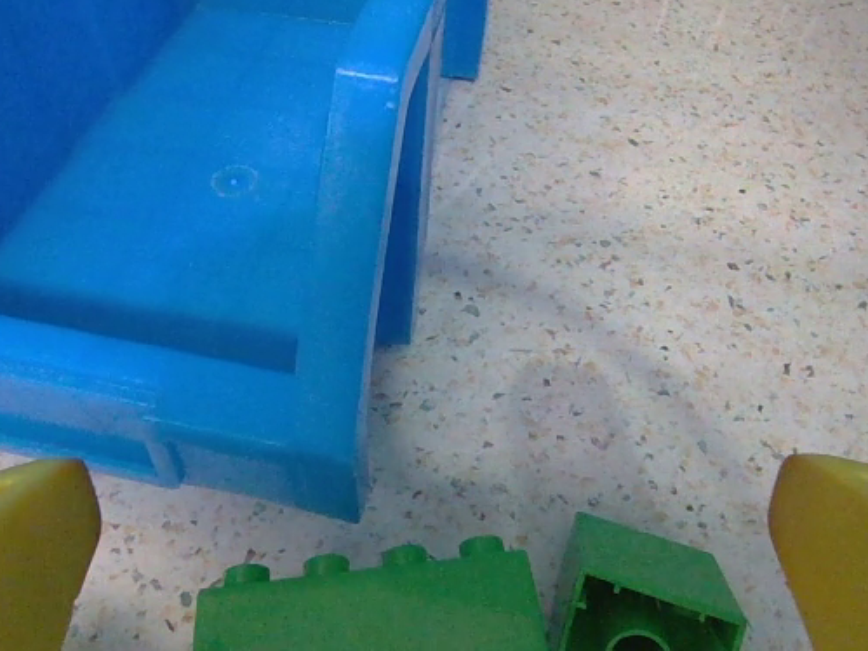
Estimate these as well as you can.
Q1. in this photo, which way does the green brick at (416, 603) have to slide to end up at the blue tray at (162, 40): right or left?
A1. Left.

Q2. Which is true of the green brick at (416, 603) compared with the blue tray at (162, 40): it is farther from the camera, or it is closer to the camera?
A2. Closer.

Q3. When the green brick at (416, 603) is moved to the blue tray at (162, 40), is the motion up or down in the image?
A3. Up.

